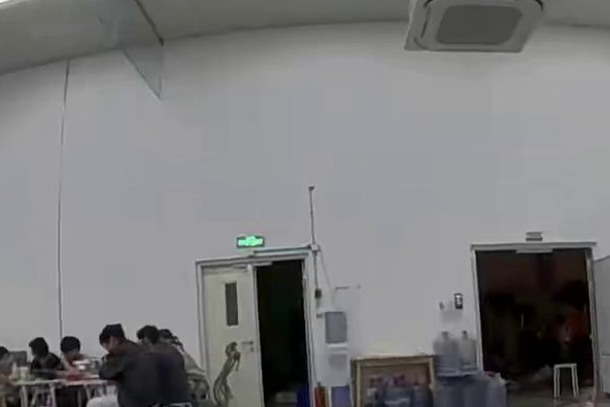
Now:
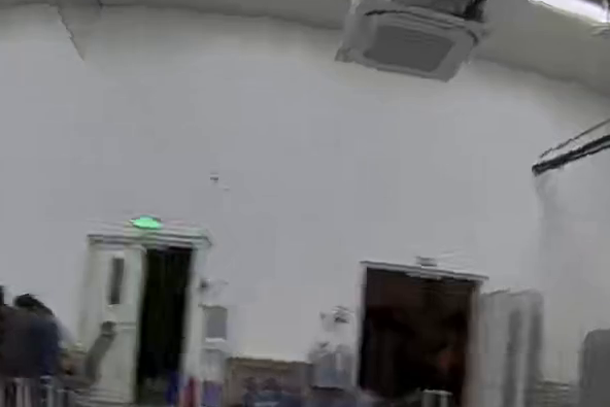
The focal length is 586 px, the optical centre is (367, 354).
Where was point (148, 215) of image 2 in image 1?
[252, 235]
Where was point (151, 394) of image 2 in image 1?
[283, 406]
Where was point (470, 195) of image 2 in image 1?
[566, 162]
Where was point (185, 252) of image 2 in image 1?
[295, 265]
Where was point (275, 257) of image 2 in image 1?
[383, 255]
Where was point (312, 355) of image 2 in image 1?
[436, 346]
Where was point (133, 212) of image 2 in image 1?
[236, 234]
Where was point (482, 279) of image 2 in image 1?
[592, 245]
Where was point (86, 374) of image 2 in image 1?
[216, 396]
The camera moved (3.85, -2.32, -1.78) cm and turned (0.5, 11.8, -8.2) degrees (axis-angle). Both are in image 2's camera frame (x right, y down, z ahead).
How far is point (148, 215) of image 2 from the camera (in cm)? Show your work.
Same point in image 1: (252, 235)
Lens distortion: too large to triangulate
Depth by eye ≈ 682.8 cm
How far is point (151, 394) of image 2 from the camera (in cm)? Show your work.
Same point in image 1: (283, 406)
Lens distortion: too large to triangulate
Depth by eye ≈ 711.5 cm
